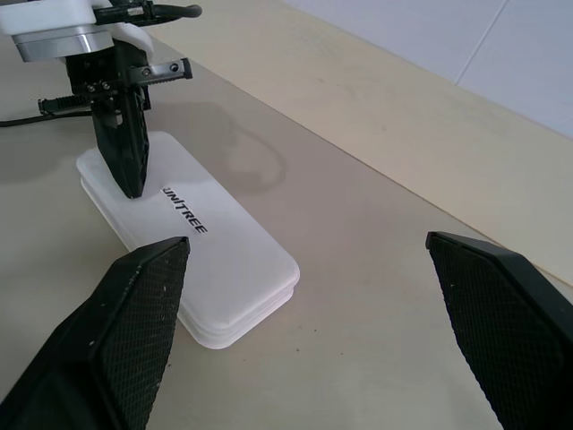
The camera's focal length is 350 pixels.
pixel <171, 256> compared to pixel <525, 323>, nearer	pixel <525, 323>
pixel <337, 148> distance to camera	15.5 inches
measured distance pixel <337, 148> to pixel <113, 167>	9.3 inches
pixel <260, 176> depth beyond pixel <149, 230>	3.1 inches
